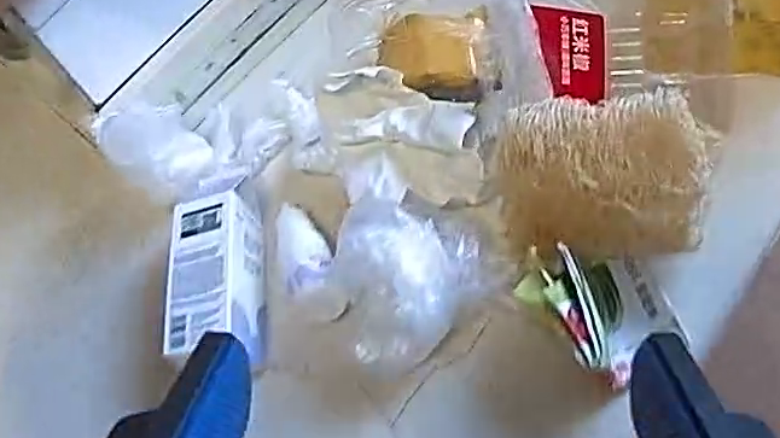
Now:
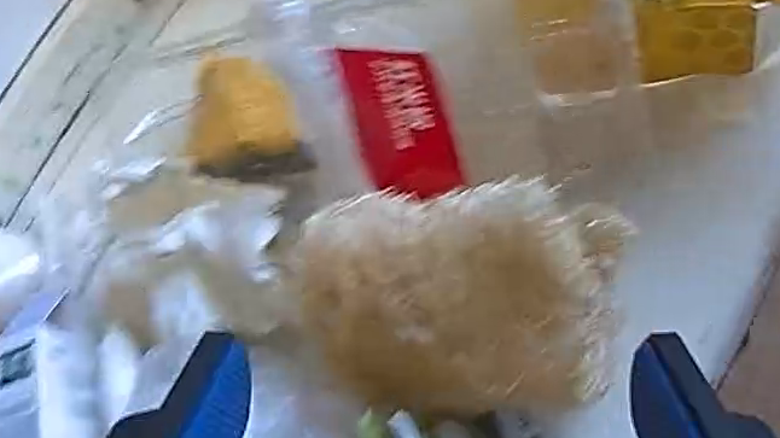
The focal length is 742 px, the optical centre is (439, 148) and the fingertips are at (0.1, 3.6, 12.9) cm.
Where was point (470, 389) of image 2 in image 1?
[615, 226]
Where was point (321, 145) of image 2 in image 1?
[512, 70]
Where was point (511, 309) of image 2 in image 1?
[654, 171]
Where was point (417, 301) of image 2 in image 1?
[590, 161]
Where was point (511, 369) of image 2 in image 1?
[647, 214]
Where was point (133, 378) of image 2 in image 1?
[314, 242]
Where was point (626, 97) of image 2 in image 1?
[708, 79]
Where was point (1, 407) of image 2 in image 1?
[182, 253]
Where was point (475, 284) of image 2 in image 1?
[631, 153]
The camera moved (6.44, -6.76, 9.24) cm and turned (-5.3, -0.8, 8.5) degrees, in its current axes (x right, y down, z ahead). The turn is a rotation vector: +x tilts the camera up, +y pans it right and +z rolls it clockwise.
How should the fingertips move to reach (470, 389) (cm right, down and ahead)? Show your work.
In image 1: (615, 226)
Lens distortion: small
With the camera's turn undone = (615, 226) rotated by (5.3, 0.8, -8.5) degrees = (630, 130)
Parallax in y = 130 - 389 = -259 px
Pixels from centre = 130 - 148 = -18 px
Depth = (focal length × move down - pixels from centre × move ahead) / parallax = (742 × (-6.76) - (-18) × 9.24) / (-259) = (-5015.92 - (-166.32)) / (-259) = -4849.6 / (-259) = 18.7 cm
Right of the camera ≈ 0.8 cm
Down from the camera ≈ 6.3 cm
From the fingertips = (right, down, depth) - fingertips = (0.8, 6.3, 18.7) - (0.1, 3.6, 12.9) = (0.7, 2.7, 5.8) cm
Between the fingers? no
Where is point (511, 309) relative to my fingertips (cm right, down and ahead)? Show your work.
In image 1: (654, 171)
Lens distortion: small
With the camera's turn undone = (654, 171) rotated by (5.3, 0.8, -8.5) degrees = (662, 69)
Parallax in y = 69 - 309 = -240 px
Pixels from centre = 69 - 148 = -79 px
Depth = (focal length × move down - pixels from centre × move ahead) / parallax = (742 × (-6.76) - (-79) × 9.24) / (-240) = (-5015.92 - (-729.96)) / (-240) = -4285.96 / (-240) = 17.9 cm
Right of the camera = (x - centre x) × depth / focal length = (511 - 439) × 17.9 / 742 = 1.7 cm
Down from the camera = (y - centre y) × depth / focal length = (309 - 148) × 17.9 / 742 = 3.9 cm
From the fingertips = (right, down, depth) - fingertips = (1.7, 3.9, 17.9) - (0.1, 3.6, 12.9) = (1.6, 0.3, 5.0) cm
Between the fingers? no
